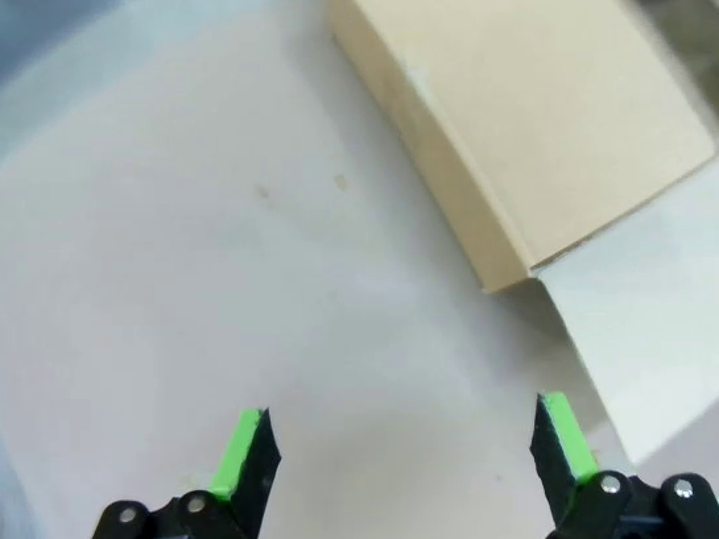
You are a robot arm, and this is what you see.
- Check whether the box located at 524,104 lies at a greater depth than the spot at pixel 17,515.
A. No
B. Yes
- A. No
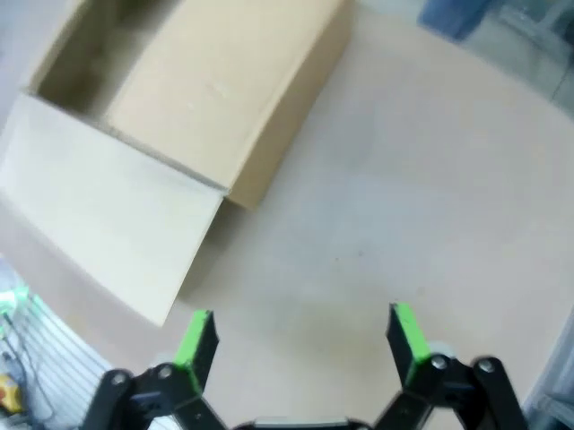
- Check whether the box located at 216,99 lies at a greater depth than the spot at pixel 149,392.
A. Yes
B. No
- A. Yes
